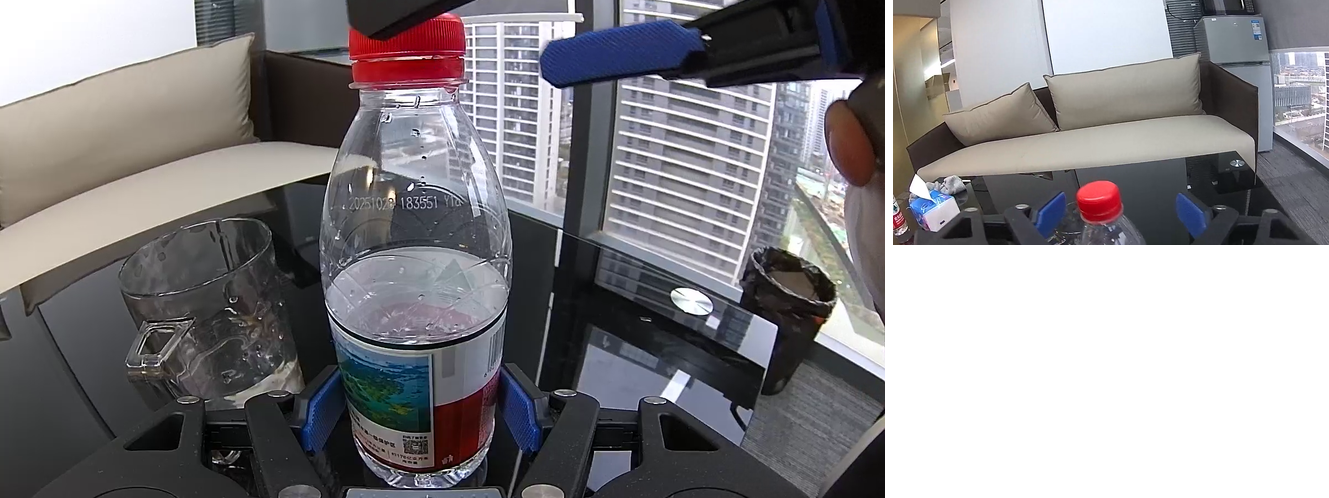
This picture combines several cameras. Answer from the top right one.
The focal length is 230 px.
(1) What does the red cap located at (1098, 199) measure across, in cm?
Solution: 3.3 centimeters
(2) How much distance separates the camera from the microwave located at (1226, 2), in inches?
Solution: 55.7 inches
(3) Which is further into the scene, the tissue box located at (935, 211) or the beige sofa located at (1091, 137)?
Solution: the beige sofa
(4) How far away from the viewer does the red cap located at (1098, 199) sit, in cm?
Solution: 16.8 centimeters
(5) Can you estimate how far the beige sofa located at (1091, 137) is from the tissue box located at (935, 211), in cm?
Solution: 89.7 centimeters
